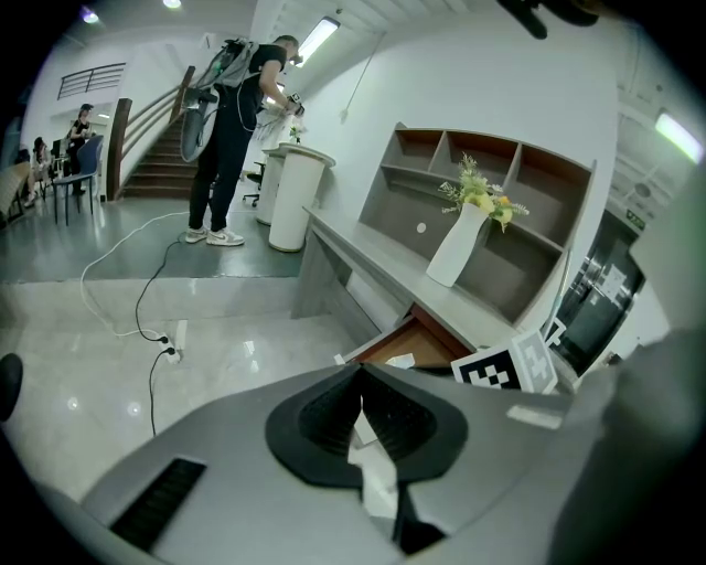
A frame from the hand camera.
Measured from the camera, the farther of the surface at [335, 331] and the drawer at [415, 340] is the surface at [335, 331].
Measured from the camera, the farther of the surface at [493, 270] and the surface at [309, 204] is the surface at [309, 204].
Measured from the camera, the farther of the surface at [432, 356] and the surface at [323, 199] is the surface at [323, 199].
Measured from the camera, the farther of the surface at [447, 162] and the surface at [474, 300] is the surface at [447, 162].
